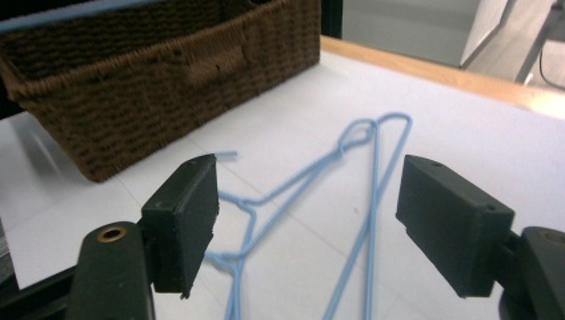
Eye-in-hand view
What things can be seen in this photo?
A brown basket, blue cord, a white tabletop and dark gripper fingers
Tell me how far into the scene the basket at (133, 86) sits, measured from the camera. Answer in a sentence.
Judging by eye, the basket at (133, 86) is 11.5 inches from the camera.
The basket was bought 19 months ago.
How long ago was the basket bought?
19 months ago
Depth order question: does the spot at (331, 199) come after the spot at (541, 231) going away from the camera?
yep
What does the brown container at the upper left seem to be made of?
It seems to be made of woven wicker or a similar woven material.
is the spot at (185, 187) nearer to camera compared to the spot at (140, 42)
yep
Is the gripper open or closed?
Open
